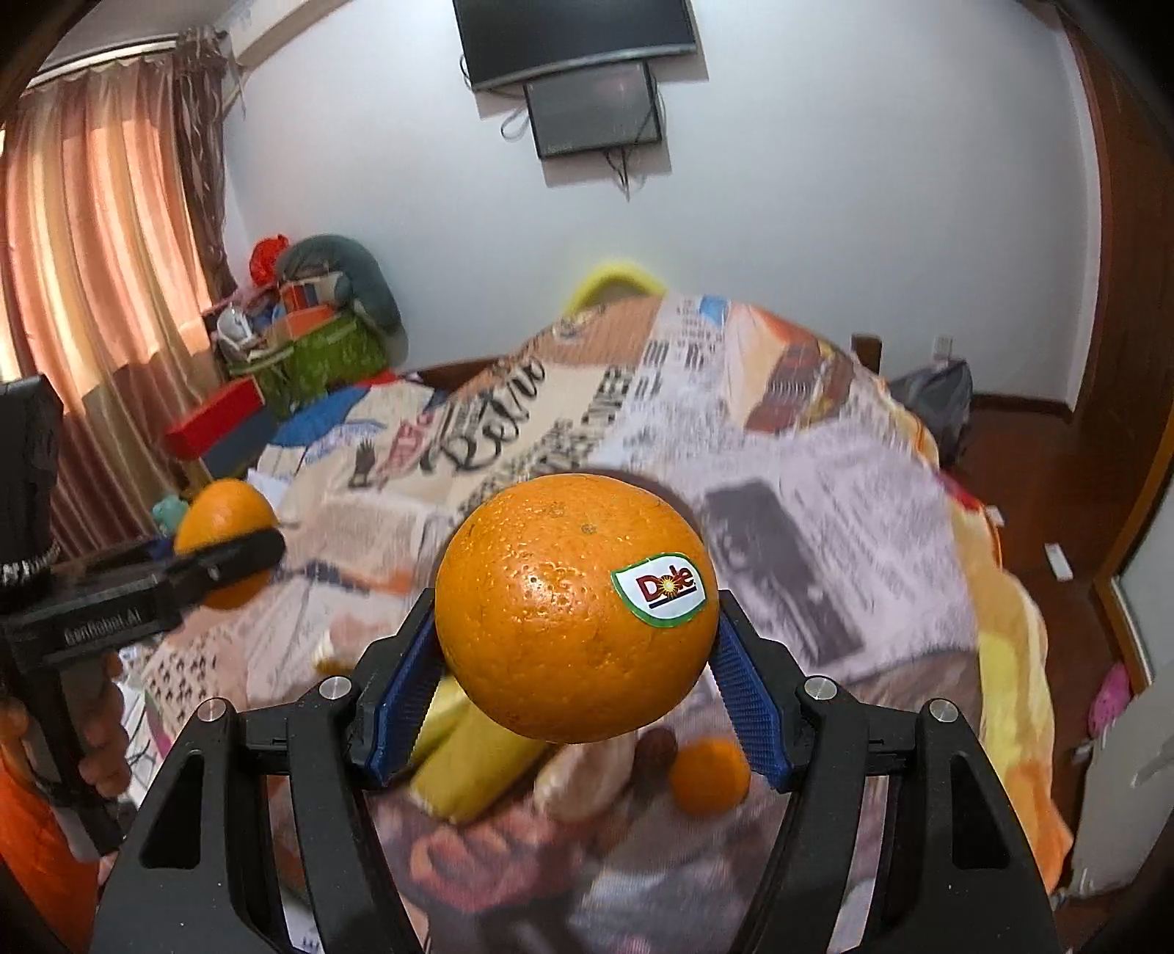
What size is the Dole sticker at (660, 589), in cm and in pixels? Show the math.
Actual span ≈ 1.4 cm
Edge pixels: (648, 558), (674, 625)
Apparent span = √((674 − 648)² + (625 − 558)²) = 72 px
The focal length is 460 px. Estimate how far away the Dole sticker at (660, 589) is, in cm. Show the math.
Depth = focal length × actual span / apparent span = 460 × 1.4 / 72 = 8.9 cm
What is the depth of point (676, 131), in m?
1.07
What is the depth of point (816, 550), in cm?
28.9
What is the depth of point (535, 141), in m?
1.11
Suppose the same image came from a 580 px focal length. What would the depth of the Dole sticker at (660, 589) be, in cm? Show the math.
Depth = focal length × actual span / apparent span = 580 × 1.4 / 72 = 11.3 cm
